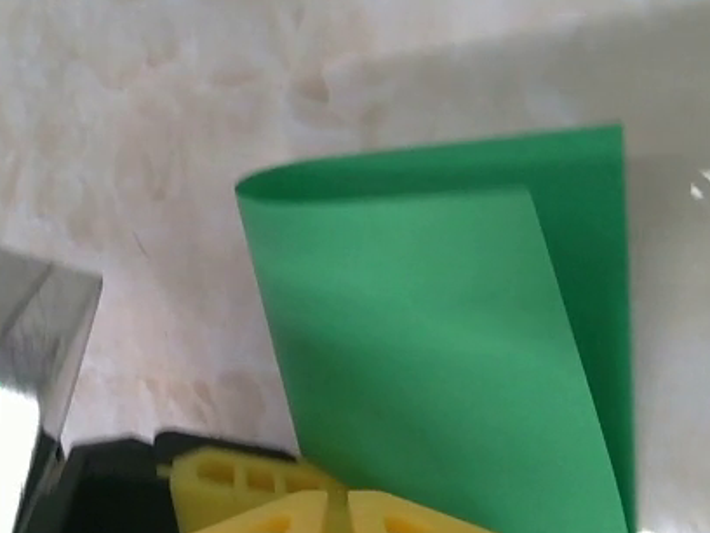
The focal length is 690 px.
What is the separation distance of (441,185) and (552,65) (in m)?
0.031

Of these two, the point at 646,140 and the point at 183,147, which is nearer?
the point at 646,140

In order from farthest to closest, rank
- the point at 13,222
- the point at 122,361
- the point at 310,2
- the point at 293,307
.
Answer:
1. the point at 13,222
2. the point at 122,361
3. the point at 310,2
4. the point at 293,307

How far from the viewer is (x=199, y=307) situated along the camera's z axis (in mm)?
229

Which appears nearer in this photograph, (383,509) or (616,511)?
(383,509)

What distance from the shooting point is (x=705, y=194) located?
115 mm

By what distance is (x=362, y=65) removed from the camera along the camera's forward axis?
161 millimetres

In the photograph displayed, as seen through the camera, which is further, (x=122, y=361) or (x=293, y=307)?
(x=122, y=361)

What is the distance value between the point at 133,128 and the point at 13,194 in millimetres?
128

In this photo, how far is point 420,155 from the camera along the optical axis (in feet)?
0.486

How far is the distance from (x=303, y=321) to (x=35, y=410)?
2.42 inches

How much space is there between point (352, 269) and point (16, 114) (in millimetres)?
251

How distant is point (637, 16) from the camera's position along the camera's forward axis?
118mm

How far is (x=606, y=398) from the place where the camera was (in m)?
0.132

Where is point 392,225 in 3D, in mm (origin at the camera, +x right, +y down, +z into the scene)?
(6, -7, 120)

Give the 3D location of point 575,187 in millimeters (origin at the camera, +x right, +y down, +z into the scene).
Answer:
(41, -15, 127)

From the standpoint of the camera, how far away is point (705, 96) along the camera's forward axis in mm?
113

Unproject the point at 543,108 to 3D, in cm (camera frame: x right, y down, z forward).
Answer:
(3.6, -3.0, 13.2)

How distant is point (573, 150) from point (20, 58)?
0.265 meters

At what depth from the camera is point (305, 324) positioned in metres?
0.144

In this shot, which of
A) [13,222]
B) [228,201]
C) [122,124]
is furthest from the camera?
[13,222]

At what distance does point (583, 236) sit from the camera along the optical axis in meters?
0.128

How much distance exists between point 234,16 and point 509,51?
0.293 ft
